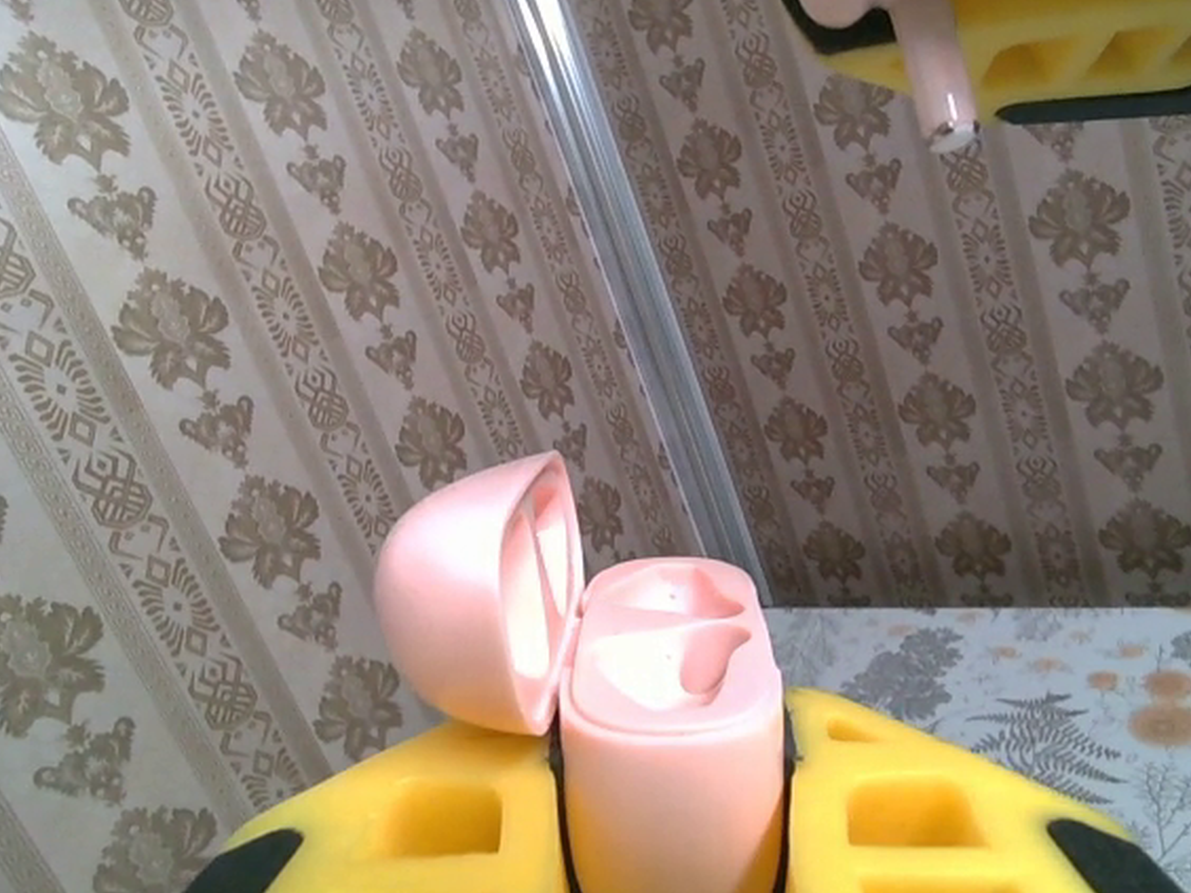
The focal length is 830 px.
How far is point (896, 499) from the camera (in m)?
0.782
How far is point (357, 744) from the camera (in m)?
0.551
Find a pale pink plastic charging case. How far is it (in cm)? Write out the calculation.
Position in the image: (653, 653)
Opposite edges: (461, 482), (773, 873)
Apparent size = √((773 − 461)² + (873 − 482)²) = 500 px
True size ≈ 4.5 cm
Depth = focal length × true size ÷ apparent size = 830 × 4.5 ÷ 500 = 7.5 cm
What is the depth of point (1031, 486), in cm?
70.6
